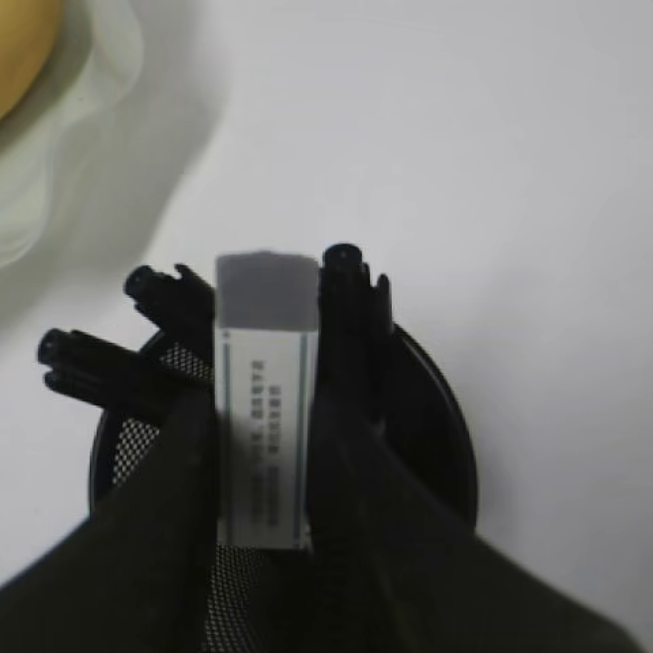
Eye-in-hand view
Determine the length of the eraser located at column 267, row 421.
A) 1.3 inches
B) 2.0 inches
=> B
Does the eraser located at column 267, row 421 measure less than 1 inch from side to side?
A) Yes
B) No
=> A
